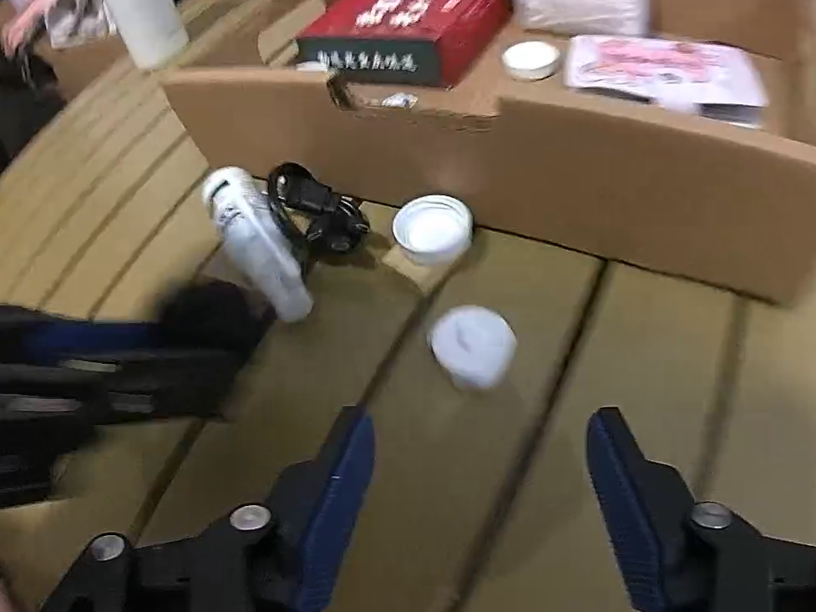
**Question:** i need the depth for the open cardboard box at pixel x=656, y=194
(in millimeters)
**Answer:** 160mm

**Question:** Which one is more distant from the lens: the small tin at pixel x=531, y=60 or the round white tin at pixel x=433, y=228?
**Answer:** the small tin

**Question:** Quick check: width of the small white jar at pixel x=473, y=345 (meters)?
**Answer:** 0.030m

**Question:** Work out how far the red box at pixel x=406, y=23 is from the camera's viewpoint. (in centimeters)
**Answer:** 27.1cm

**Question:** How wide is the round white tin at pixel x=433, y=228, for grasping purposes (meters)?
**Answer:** 0.031m

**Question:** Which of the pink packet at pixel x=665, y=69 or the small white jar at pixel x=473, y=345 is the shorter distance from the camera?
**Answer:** the small white jar

